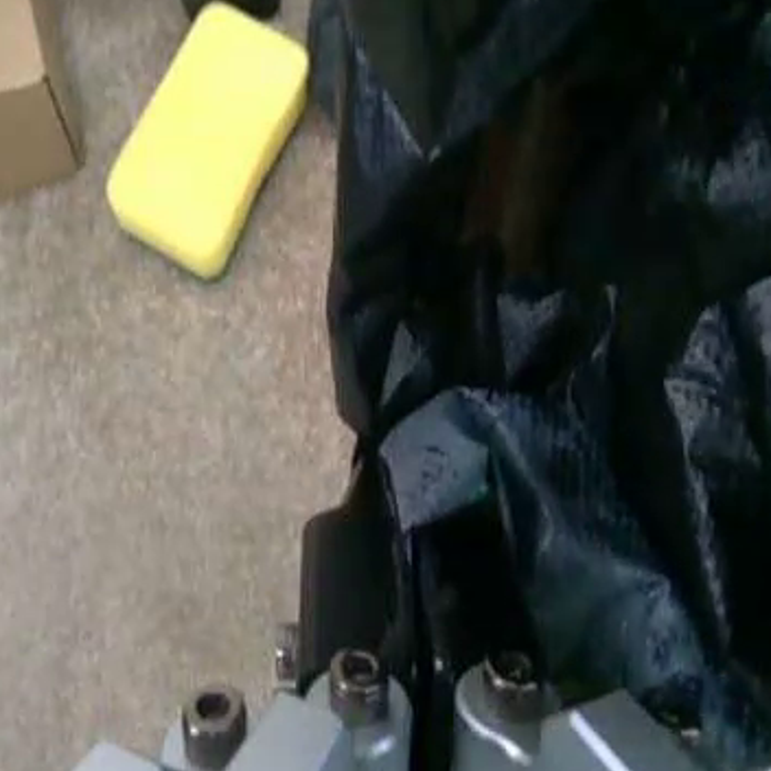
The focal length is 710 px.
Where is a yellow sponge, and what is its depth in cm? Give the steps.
Pixel: (222, 114)
Endpoints: (147, 105), (267, 169)
Size in the image = √((267 - 147)² + (169 - 105)²) = 136 px
True size ≈ 6.9 cm
Depth = focal length × true size / size in the image = 710 × 6.9 / 136 = 36.0 cm
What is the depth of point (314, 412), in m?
0.37
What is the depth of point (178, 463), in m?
0.36
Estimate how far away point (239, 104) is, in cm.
38.1
